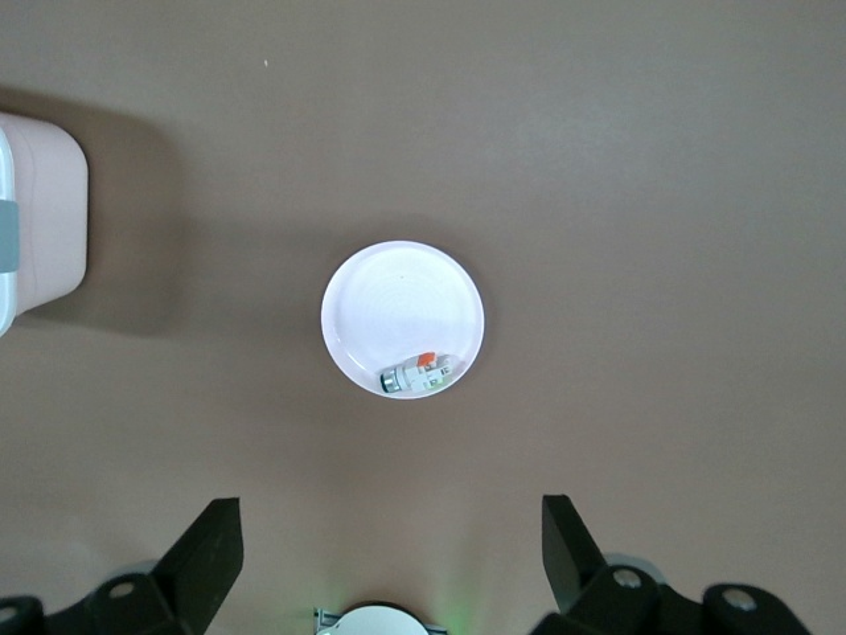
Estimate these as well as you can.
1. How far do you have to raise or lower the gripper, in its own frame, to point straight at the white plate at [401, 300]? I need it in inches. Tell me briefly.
1.3 inches up in the tool frame.
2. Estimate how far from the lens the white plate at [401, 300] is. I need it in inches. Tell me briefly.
I'd estimate 22.8 inches.
